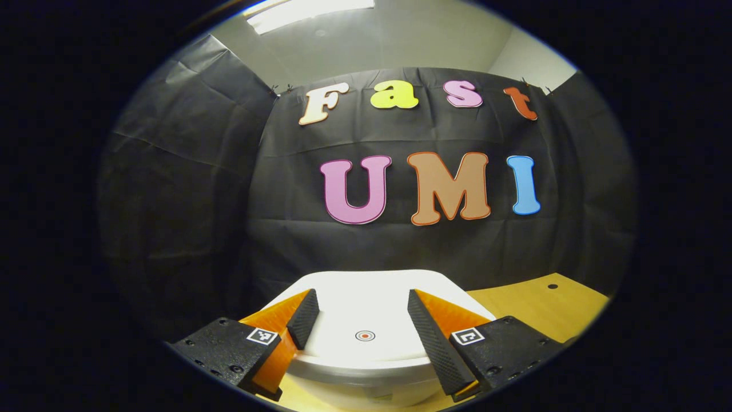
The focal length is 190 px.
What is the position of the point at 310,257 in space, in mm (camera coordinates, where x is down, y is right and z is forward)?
(247, -242, 746)

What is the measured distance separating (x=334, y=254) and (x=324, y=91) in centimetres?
95.4

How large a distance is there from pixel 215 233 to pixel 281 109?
85.2 cm

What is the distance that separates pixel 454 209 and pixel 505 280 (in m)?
0.465

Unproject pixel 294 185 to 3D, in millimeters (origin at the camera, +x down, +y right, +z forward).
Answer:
(-119, -329, 782)

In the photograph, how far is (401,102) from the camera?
0.682 m

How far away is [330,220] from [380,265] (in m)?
0.293

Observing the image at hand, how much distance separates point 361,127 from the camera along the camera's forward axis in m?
0.719

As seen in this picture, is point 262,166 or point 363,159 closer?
point 363,159

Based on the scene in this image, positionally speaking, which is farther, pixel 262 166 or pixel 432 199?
pixel 262 166

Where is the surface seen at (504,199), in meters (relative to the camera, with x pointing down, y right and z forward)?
(-0.039, 0.554, 0.569)

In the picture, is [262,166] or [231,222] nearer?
[231,222]

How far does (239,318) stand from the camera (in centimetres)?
53.2

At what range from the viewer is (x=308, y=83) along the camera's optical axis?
2.736 ft

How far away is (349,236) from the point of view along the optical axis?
71.3 cm

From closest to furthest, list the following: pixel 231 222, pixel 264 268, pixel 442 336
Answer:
pixel 442 336 → pixel 231 222 → pixel 264 268

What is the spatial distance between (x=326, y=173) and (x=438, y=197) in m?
0.470

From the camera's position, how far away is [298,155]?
791 mm

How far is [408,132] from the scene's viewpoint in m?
0.666

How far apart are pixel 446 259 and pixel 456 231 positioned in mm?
130

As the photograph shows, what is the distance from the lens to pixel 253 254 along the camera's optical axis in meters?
0.785

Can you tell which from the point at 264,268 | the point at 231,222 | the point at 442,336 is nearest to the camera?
the point at 442,336

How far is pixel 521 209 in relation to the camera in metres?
0.536
